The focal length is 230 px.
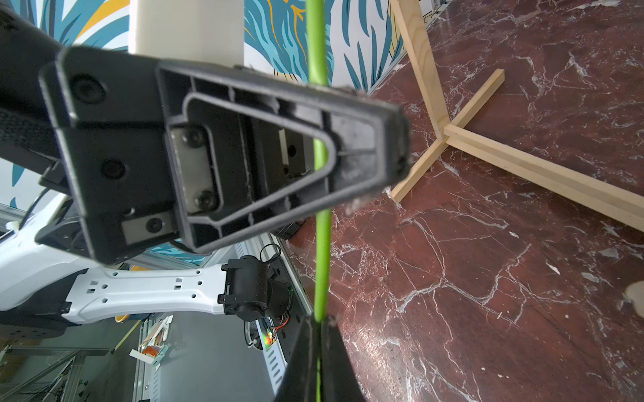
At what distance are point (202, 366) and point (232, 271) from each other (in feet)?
1.062

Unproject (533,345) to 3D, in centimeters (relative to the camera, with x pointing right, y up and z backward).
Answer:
(24.1, -15.3, -25.0)

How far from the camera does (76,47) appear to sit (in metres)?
0.063

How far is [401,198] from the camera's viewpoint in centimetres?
41.3

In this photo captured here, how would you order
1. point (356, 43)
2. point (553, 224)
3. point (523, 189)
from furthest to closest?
point (356, 43) → point (523, 189) → point (553, 224)

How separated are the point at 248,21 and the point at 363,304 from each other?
0.555 meters

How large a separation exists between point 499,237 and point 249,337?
1.585ft

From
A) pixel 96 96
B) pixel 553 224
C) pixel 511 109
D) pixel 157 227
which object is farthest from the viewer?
pixel 511 109

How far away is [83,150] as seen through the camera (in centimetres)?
7.0

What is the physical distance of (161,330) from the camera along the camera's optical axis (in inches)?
25.97

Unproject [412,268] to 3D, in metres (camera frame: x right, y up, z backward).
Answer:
(0.152, -0.104, -0.357)

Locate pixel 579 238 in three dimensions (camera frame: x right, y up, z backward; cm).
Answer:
(30.8, -4.5, -26.4)

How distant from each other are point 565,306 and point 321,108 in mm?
360

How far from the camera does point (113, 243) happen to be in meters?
0.081

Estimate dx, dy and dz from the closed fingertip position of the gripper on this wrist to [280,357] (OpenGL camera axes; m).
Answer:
(-0.066, -0.226, -0.324)

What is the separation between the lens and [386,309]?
0.353 meters

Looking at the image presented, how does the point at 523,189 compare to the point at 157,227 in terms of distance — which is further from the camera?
the point at 523,189

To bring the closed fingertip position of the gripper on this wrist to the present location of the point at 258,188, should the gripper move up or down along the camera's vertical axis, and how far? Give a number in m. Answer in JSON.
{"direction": "up", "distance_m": 0.054}

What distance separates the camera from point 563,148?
1.009 ft

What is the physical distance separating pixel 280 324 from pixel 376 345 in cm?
18.7

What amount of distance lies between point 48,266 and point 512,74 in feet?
2.152

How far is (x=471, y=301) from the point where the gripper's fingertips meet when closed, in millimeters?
297

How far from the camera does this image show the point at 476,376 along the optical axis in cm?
26.6

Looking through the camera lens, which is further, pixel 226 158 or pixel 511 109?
pixel 511 109

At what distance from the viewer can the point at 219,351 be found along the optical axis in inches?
20.22

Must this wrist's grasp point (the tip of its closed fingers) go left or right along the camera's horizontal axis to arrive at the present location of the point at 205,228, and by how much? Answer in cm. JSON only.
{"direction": "left", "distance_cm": 4.2}

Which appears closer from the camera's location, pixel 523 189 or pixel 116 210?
pixel 116 210
